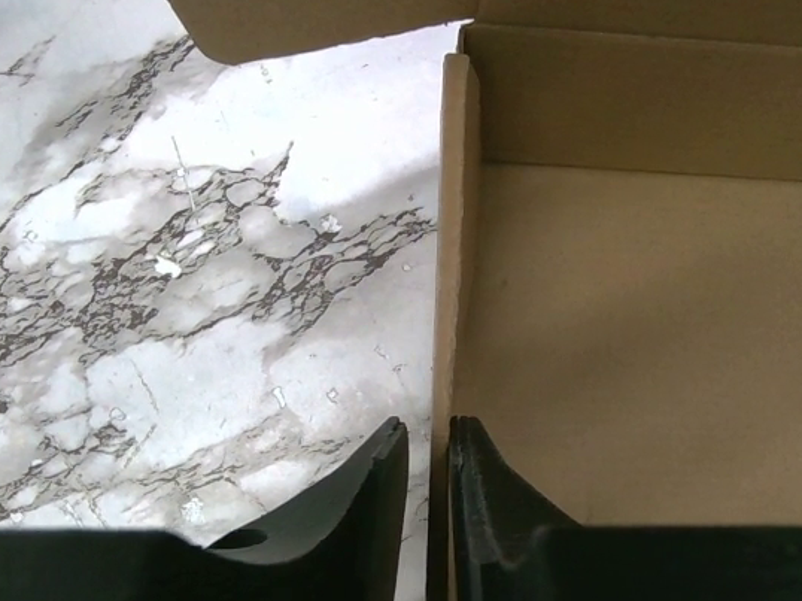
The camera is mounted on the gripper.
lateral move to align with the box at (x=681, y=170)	Right by 8.2 centimetres.
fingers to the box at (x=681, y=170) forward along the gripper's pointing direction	8.8 centimetres.
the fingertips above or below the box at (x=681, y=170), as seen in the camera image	Below.
